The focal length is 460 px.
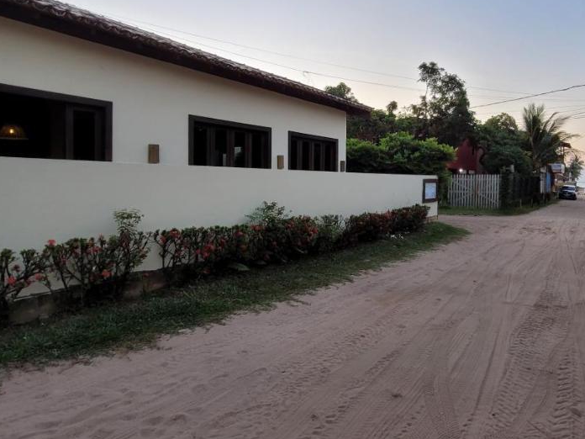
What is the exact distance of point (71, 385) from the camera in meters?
3.68

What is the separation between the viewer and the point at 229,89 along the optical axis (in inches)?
378

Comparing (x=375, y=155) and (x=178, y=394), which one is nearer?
(x=178, y=394)

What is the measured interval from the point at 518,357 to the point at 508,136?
25042 mm

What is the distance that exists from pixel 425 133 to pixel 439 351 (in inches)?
917

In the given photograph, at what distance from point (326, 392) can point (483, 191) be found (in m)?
20.8

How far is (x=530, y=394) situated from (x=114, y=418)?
273 cm

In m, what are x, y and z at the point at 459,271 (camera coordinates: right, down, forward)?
(2.85, 0.88, 7.50)

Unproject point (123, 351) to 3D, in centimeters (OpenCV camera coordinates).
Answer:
(-133, 108, 429)

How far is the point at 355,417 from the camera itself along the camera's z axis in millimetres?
2994

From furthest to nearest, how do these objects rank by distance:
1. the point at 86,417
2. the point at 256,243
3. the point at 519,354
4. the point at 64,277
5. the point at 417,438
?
the point at 256,243 → the point at 64,277 → the point at 519,354 → the point at 86,417 → the point at 417,438

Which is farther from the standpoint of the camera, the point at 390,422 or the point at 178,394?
the point at 178,394

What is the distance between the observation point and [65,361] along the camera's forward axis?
4130 mm

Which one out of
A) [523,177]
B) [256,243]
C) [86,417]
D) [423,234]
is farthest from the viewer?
[523,177]

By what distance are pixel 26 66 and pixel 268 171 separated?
3.48 meters

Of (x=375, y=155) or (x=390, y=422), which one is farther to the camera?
(x=375, y=155)

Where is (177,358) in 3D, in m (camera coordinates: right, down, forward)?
(-0.88, 1.12, 4.11)

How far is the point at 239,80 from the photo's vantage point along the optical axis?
955 centimetres

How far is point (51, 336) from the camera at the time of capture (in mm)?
4564

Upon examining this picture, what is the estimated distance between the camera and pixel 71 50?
7227mm

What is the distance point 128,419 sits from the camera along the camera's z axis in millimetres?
3170

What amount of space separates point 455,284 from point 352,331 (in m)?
2.62

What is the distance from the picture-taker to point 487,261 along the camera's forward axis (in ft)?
27.3
